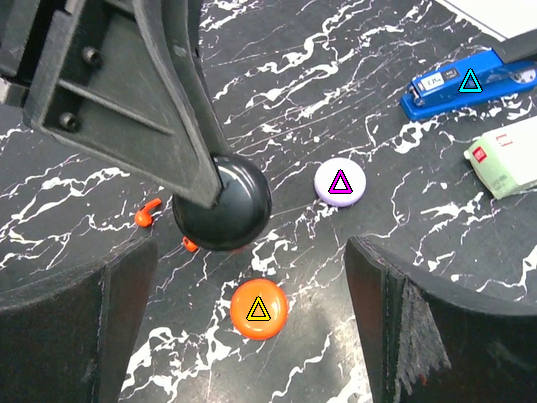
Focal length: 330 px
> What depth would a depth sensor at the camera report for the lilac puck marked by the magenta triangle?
31.4 centimeters
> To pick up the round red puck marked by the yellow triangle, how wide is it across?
4.9 centimeters
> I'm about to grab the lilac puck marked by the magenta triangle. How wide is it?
4.9 centimeters
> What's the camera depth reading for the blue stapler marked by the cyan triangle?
32.6 centimeters
